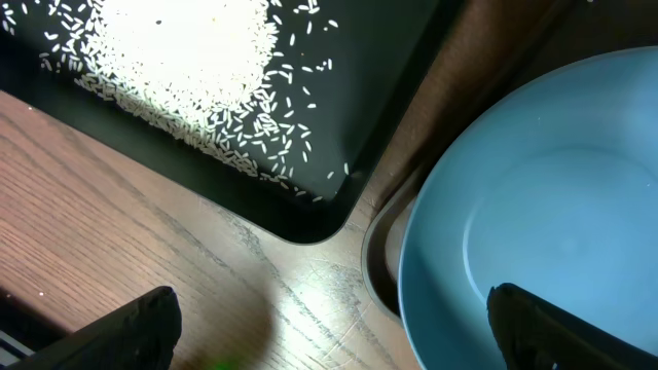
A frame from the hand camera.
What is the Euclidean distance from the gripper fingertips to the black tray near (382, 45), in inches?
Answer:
5.7in.
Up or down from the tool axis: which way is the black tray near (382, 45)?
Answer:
Up.
